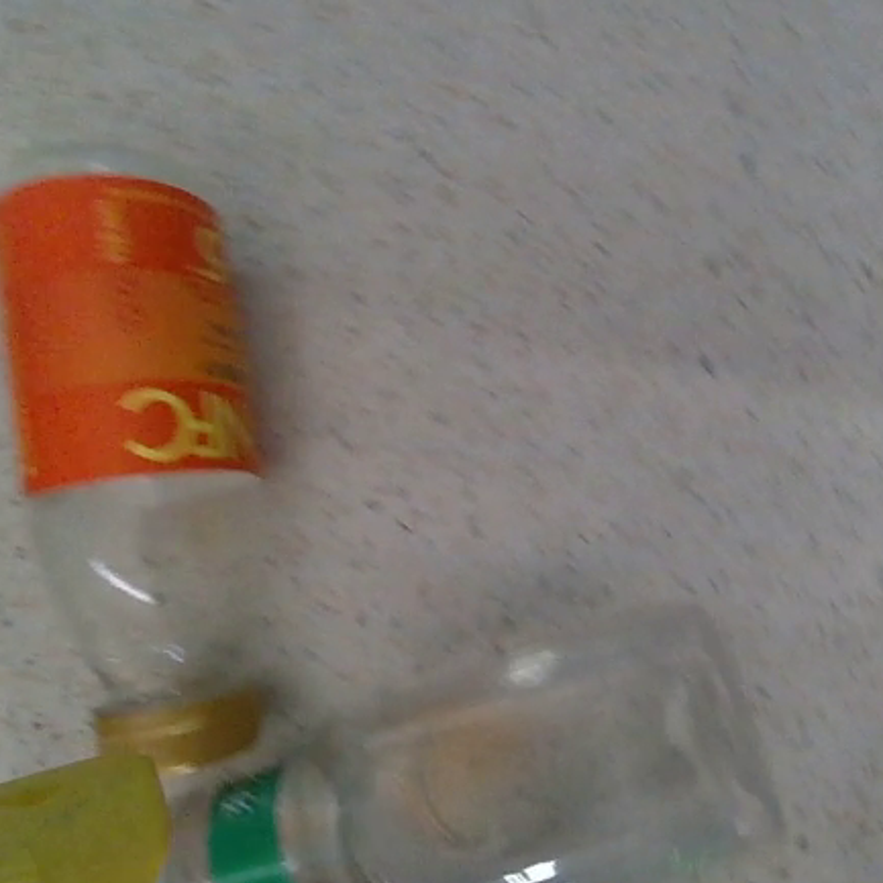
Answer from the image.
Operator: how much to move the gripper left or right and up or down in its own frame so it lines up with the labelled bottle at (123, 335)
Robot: left by 4.0 inches, up by 0.9 inches
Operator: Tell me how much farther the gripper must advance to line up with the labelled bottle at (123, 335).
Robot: approx. 4.7 inches
